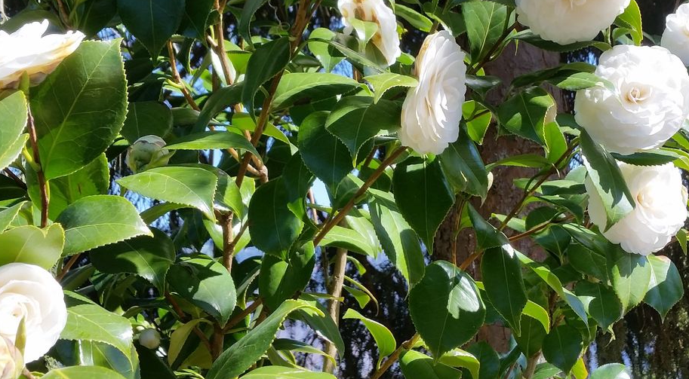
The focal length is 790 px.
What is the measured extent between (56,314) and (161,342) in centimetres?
60

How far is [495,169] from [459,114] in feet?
4.09

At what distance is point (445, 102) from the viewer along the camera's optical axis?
633 mm

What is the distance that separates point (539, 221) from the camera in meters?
0.96

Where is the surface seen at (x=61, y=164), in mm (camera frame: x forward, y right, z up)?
(592, -214, 19)

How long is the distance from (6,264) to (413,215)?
371 mm

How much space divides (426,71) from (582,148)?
17cm

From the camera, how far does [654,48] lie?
2.29 ft

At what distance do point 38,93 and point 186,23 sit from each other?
317 mm

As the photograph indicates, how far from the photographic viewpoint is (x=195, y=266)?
82 centimetres

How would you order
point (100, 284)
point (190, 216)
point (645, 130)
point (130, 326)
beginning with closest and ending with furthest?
point (130, 326), point (645, 130), point (100, 284), point (190, 216)

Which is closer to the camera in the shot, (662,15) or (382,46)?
(382,46)

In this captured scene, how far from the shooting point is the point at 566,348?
1001 millimetres

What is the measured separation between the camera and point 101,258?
0.72 m

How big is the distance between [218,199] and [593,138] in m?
0.34

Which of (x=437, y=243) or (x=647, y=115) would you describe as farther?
(x=437, y=243)

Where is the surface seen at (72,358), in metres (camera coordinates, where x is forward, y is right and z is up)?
(0.66, -0.23, -0.14)

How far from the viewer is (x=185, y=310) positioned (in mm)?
923

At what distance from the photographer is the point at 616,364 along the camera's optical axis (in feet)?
4.13

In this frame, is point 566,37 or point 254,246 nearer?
point 566,37

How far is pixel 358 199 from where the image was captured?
836 mm

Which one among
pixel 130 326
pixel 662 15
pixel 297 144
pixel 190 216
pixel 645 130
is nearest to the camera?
pixel 130 326

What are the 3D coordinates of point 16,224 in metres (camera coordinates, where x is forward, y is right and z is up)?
(0.64, -0.27, -0.03)
